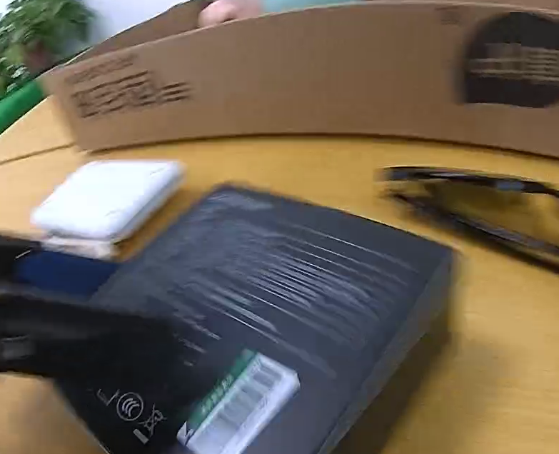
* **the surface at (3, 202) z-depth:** 34.5 centimeters.
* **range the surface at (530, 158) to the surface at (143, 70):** 25.5 centimeters.
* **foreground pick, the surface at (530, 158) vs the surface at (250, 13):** The surface at (530, 158).
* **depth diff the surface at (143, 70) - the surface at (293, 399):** 19.8 centimeters.
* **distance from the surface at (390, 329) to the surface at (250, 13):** 47.5 centimeters.
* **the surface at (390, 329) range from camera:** 10.3 centimeters.
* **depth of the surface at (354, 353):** 10.0 centimeters.
